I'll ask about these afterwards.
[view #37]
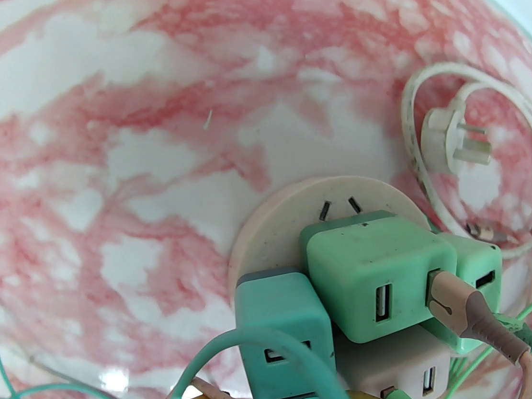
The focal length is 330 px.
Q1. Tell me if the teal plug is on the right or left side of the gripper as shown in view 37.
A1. Right

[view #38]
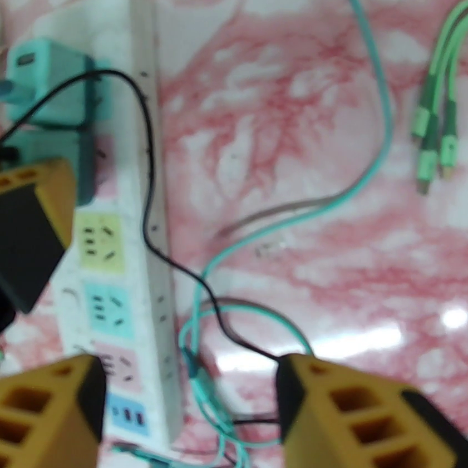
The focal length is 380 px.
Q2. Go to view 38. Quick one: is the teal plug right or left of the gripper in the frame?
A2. Left

